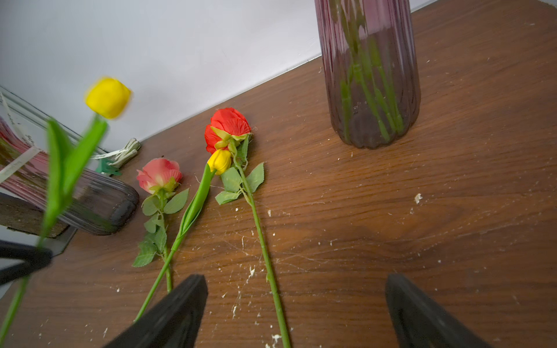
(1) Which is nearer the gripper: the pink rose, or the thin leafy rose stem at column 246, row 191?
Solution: The thin leafy rose stem.
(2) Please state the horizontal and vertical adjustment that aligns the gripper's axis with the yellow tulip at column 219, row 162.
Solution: Left by 11.3 cm / down by 4.4 cm.
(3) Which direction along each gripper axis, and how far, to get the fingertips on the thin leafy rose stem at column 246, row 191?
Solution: Left by 5.7 cm / down by 6.2 cm / forward by 18.4 cm.
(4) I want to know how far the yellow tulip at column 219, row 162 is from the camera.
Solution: 33.2 cm.
